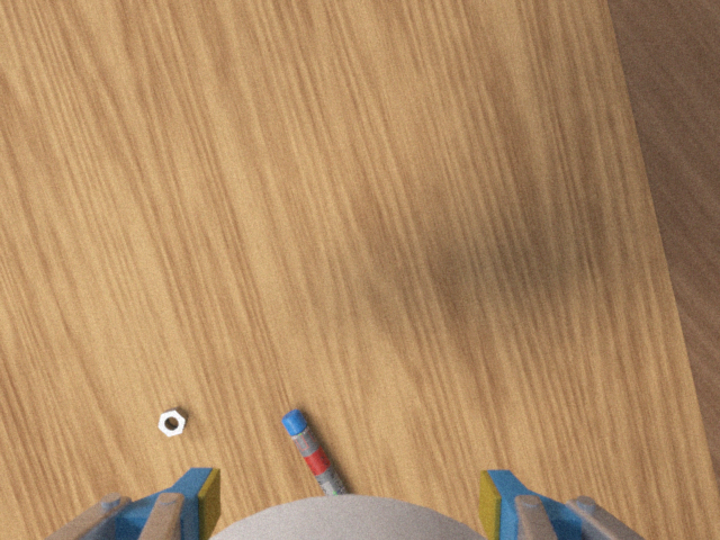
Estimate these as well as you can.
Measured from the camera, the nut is 0.250 metres away.
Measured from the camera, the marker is 0.246 metres away.
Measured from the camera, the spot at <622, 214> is 0.249 metres away.
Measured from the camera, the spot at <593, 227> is 0.250 metres away.
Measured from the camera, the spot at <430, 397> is 0.256 metres away.
